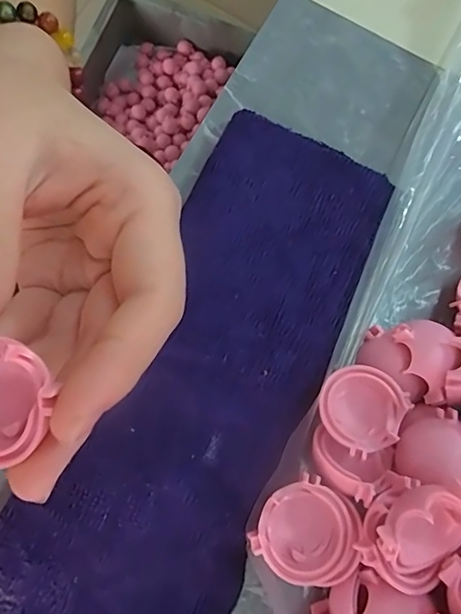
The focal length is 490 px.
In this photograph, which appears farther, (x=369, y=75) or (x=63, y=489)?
(x=369, y=75)

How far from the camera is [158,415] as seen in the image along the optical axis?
0.569ft

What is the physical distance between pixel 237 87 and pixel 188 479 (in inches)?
6.29

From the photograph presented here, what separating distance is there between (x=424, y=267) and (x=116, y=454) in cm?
13.9

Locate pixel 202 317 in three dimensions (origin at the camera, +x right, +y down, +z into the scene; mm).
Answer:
(-10, 4, 180)

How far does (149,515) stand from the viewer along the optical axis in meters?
0.165

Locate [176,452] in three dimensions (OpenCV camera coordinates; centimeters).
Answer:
(-1.9, 5.1, 17.1)

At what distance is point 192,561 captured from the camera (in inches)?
6.35

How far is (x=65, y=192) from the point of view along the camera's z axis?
141mm

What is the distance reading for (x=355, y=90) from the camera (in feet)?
0.687

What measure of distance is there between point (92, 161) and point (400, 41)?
15.9 centimetres

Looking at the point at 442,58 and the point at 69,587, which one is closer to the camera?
the point at 69,587

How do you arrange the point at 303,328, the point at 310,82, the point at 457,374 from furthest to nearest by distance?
the point at 310,82
the point at 303,328
the point at 457,374

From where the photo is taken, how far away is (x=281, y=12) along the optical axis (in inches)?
8.51

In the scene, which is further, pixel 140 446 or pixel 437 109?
pixel 437 109

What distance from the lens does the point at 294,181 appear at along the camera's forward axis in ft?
0.631

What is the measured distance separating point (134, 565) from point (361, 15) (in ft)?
0.791

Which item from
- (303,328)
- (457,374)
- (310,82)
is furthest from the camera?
(310,82)

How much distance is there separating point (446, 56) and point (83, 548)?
0.796ft

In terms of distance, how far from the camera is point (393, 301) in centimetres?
19.1

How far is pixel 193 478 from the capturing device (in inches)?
6.61

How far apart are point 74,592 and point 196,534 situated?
0.143 feet

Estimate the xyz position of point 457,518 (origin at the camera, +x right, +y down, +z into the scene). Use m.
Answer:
(0.068, 0.063, 0.143)
